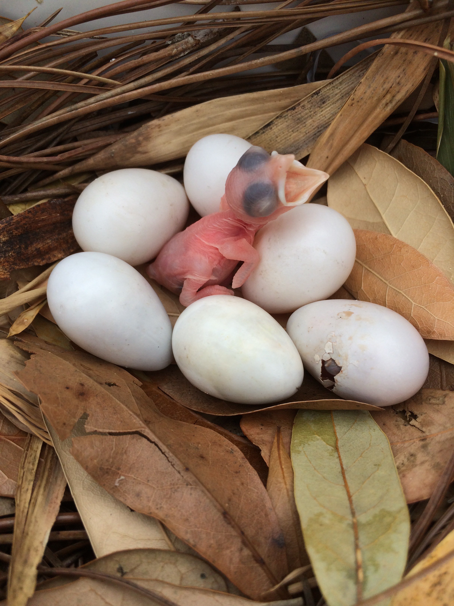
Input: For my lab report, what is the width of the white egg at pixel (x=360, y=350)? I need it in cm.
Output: 1.4 cm
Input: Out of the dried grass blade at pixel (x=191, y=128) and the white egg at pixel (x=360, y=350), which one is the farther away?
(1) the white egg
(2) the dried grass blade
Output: 2
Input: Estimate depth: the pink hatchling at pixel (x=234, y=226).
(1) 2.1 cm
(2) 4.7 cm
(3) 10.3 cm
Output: 3
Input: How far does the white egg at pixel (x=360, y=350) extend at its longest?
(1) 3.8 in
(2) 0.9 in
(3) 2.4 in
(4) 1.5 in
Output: 2
